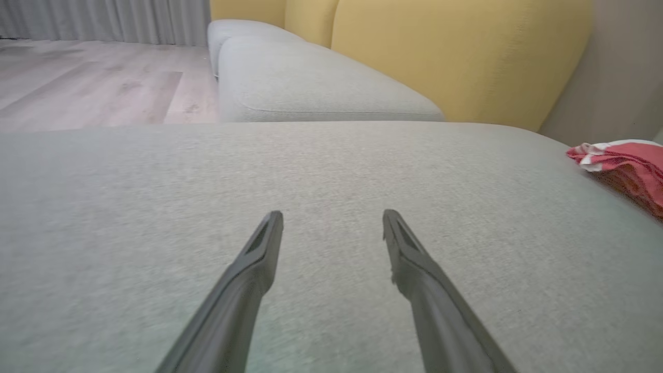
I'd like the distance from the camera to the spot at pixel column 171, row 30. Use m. 2.725 m
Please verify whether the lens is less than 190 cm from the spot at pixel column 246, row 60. yes
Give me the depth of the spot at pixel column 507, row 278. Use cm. 16.2 cm
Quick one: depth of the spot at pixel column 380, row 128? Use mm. 357 mm
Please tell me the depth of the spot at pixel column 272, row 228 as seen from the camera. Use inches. 3.7 in
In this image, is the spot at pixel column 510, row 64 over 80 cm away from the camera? no
